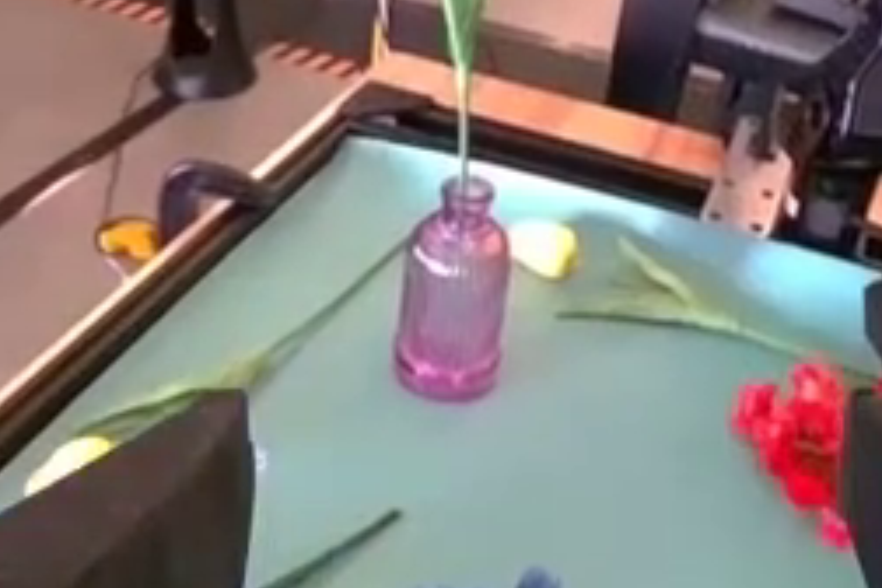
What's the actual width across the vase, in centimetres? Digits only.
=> 5.9
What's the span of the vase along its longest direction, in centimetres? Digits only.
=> 13.2
